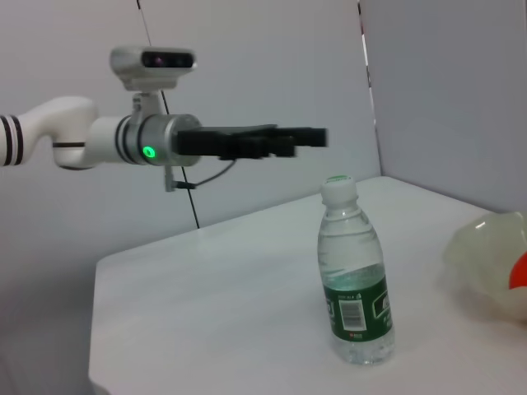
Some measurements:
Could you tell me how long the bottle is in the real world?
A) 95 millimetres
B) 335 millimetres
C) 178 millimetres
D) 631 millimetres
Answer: C
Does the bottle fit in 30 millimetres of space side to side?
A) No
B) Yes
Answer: A
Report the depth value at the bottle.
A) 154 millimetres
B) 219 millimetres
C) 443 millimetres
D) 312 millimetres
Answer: C
